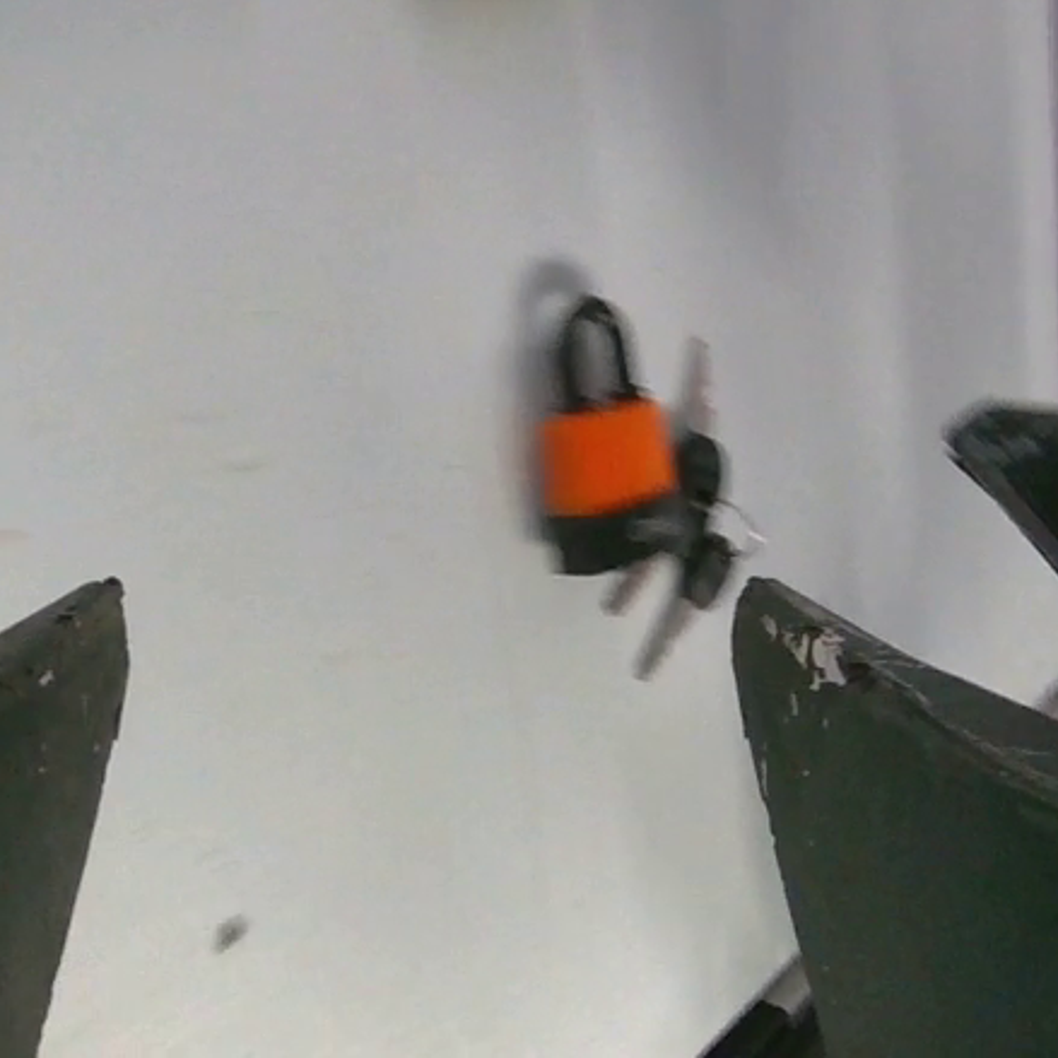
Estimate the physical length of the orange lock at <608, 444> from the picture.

7.3 centimeters

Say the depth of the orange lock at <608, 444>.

27.2 centimeters

